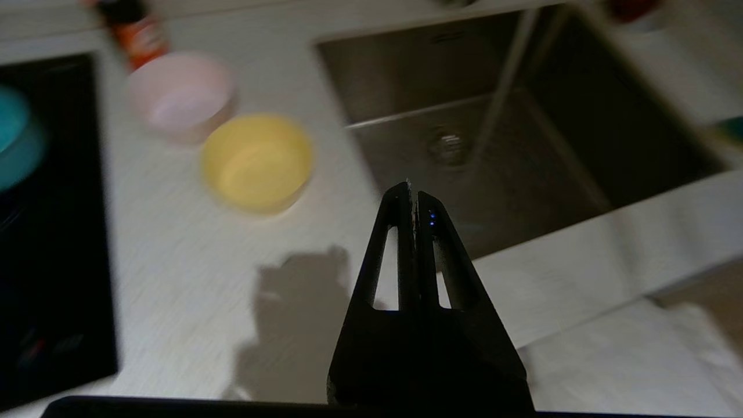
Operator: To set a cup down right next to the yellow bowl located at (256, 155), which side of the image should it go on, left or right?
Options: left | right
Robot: left
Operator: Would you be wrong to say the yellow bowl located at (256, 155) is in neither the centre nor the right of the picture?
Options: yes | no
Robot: no
